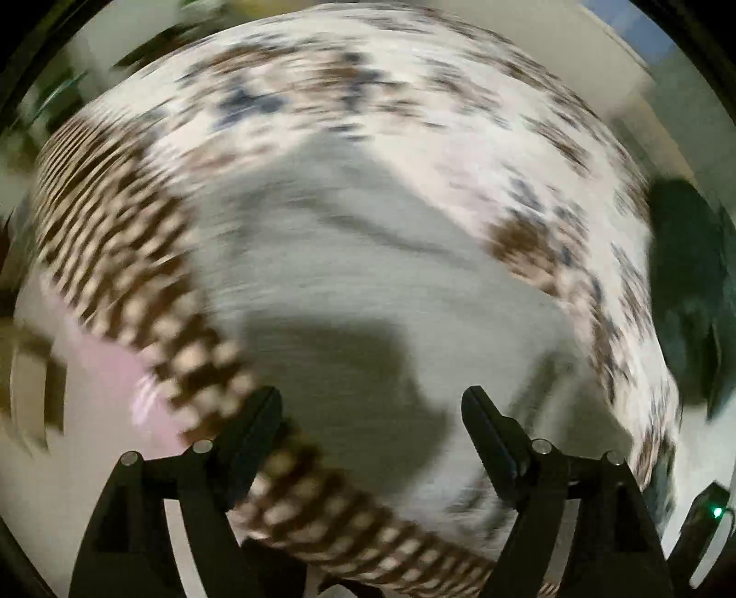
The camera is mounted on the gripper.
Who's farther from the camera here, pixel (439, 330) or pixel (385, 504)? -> pixel (439, 330)
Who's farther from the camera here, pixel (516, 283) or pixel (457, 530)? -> pixel (516, 283)
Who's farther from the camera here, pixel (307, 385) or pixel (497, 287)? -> pixel (497, 287)
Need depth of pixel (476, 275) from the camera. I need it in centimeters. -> 27.7 centimetres
